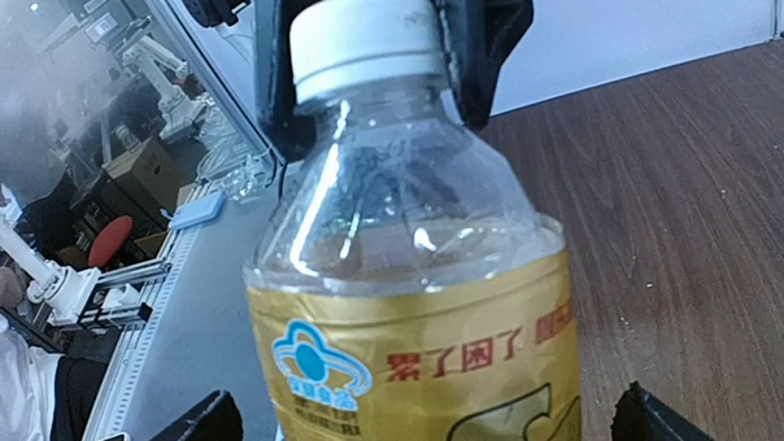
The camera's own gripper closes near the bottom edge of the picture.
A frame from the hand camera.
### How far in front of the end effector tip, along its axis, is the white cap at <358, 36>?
0.012 metres forward.

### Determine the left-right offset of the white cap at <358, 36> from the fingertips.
I'd say 0.012 metres to the left.

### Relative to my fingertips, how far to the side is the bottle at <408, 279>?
0.003 metres to the left to line up with the bottle at <408, 279>.

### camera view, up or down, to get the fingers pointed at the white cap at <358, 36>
Should be up.

